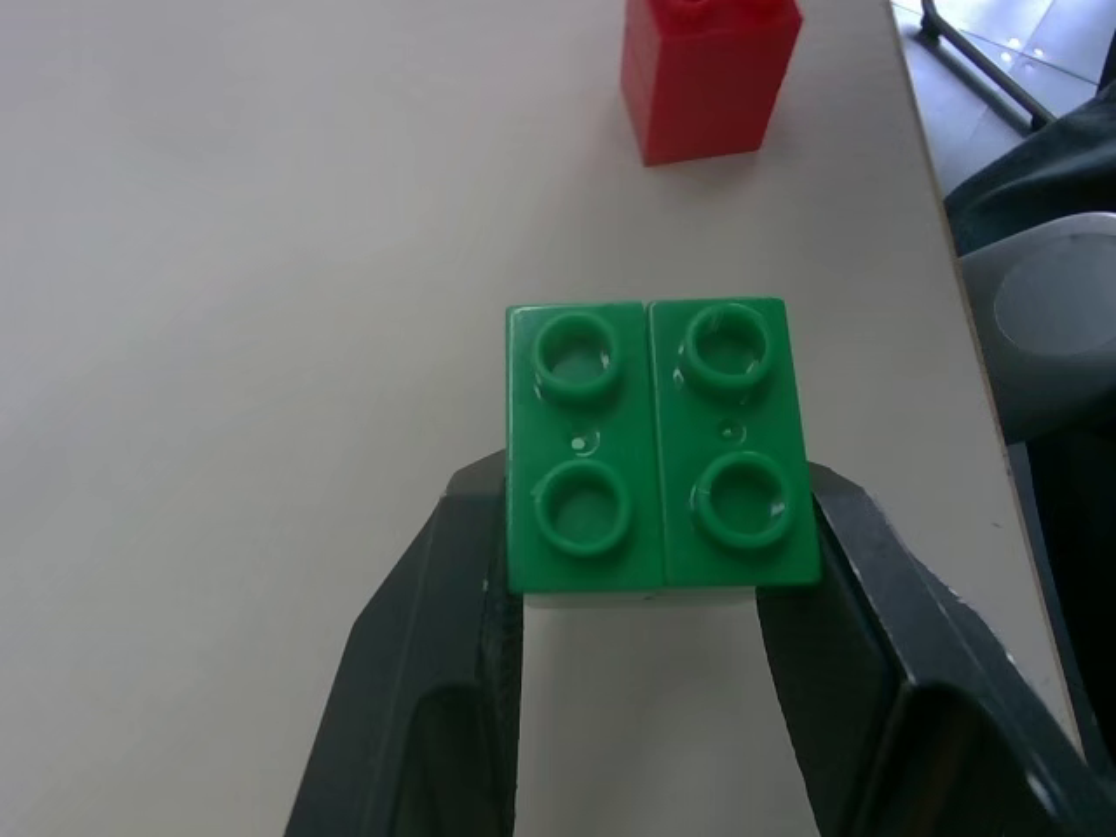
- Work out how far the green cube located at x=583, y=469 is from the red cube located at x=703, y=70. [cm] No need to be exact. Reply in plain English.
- That's roughly 11 cm.
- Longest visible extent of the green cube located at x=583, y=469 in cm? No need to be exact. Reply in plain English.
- 3 cm.
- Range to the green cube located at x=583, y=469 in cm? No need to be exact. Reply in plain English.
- I'd say 7 cm.
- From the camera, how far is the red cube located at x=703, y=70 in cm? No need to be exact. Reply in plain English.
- 15 cm.
